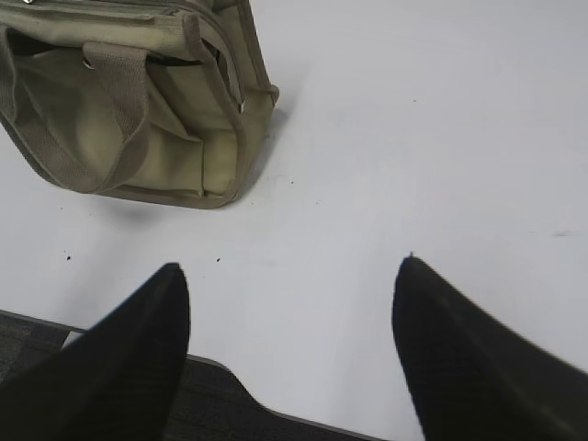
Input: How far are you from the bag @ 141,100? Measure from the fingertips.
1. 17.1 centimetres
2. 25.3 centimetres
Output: 2
